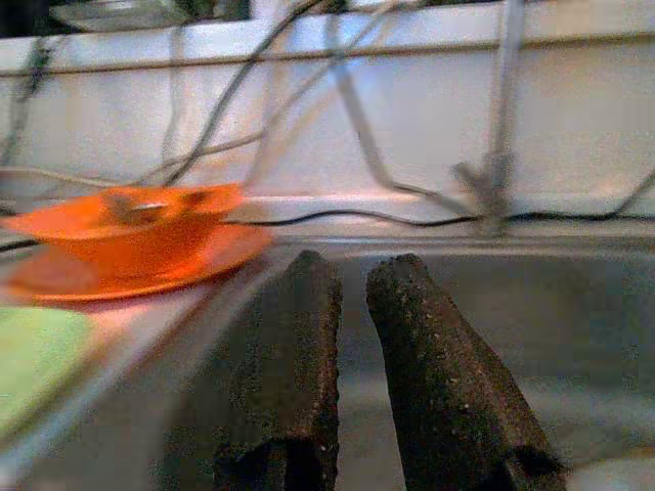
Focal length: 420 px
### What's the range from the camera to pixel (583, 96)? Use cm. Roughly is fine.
46 centimetres

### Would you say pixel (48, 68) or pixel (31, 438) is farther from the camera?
pixel (48, 68)

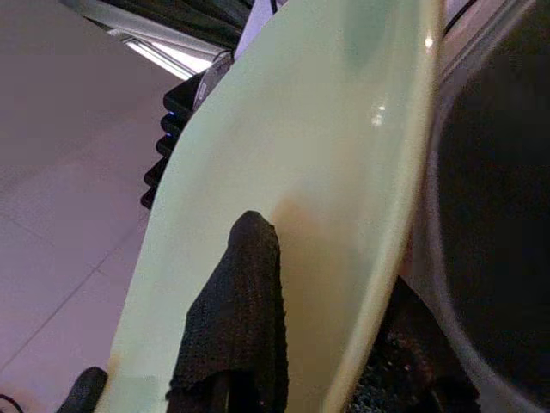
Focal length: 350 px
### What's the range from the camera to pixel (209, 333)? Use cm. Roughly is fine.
6 centimetres

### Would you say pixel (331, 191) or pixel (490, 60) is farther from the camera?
pixel (490, 60)

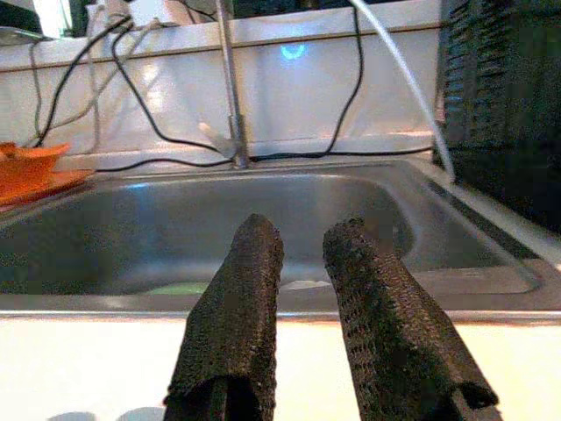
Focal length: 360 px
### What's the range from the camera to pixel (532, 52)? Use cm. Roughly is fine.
28 centimetres

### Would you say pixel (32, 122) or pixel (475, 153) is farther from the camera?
pixel (32, 122)

